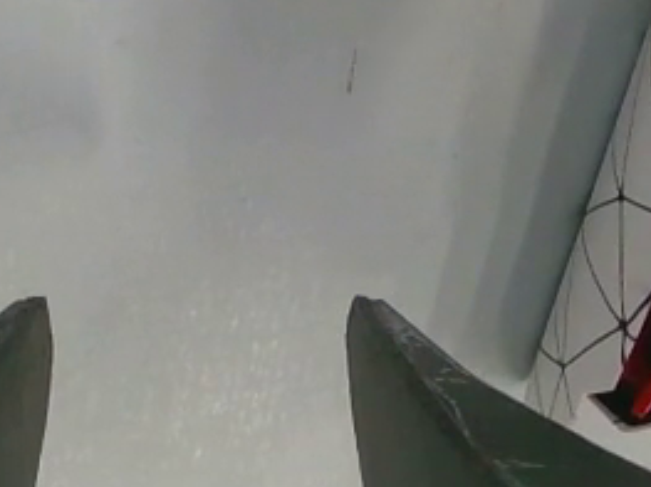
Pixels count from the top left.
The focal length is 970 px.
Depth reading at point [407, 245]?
0.247 m
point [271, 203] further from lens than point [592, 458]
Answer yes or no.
Yes
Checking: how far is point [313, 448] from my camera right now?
0.276 m
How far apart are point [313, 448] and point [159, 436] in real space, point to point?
0.059 m
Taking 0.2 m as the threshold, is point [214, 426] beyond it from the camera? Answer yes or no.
Yes
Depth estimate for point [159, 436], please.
0.231 m
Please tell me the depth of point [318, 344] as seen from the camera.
0.248 m
